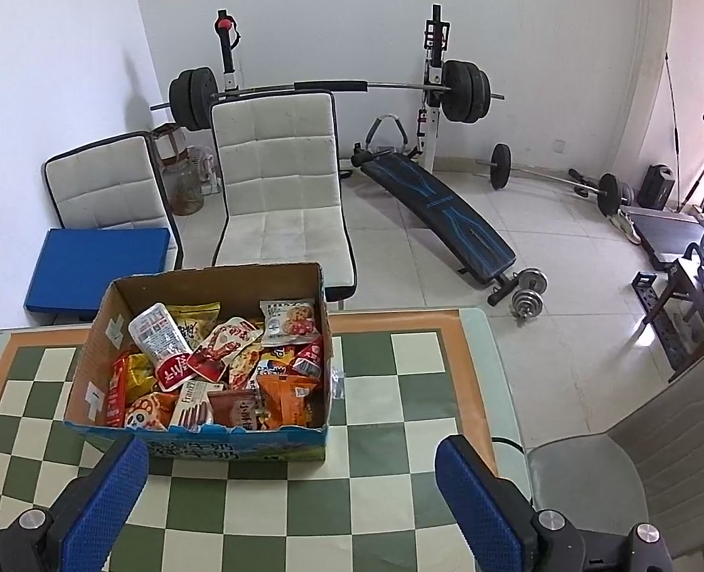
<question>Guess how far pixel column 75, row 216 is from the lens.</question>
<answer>roughly 99.2 centimeters</answer>
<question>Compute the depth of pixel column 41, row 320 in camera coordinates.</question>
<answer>roughly 87.7 centimeters</answer>
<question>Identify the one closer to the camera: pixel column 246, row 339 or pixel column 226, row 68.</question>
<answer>pixel column 246, row 339</answer>
